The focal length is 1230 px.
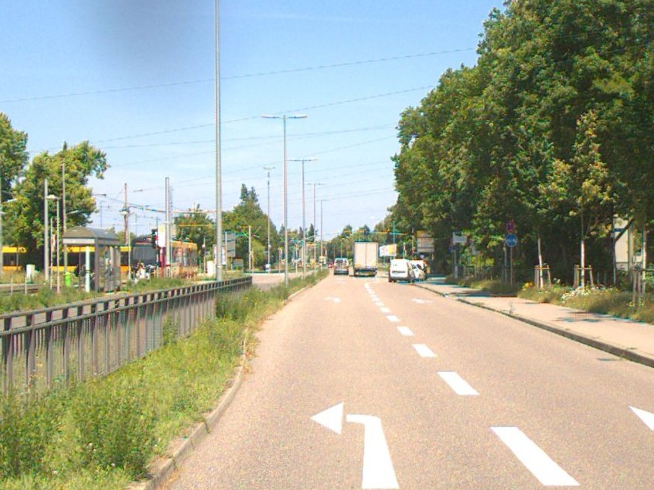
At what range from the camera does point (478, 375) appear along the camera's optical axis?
55.8 feet

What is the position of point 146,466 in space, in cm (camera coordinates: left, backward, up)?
(117, -801, -137)

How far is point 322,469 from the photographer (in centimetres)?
924

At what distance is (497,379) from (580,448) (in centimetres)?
627

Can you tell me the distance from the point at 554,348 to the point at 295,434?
12452mm

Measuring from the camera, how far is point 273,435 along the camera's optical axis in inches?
438

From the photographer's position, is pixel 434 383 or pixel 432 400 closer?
pixel 432 400

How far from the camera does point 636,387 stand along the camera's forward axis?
15641 millimetres

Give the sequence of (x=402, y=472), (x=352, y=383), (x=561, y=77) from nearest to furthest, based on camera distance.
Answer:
(x=402, y=472) → (x=352, y=383) → (x=561, y=77)

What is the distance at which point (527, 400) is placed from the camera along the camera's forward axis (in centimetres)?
1406

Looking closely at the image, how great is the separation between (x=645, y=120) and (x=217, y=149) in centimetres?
1173

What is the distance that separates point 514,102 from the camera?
181 feet

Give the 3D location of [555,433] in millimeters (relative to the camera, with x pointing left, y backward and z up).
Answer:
(-2089, -11113, -1645)

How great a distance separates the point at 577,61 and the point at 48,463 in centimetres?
4501

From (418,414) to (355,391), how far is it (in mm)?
2394

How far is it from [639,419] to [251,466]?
4.65 m

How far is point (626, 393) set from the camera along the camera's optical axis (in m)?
14.8

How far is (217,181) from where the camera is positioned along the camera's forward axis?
33899 millimetres

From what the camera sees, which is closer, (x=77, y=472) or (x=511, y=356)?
(x=77, y=472)

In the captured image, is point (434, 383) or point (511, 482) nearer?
point (511, 482)

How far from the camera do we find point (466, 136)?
78.2m

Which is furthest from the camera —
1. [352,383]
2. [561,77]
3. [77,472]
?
[561,77]

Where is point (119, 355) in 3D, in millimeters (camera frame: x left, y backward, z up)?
(2557, -15266, -1306)
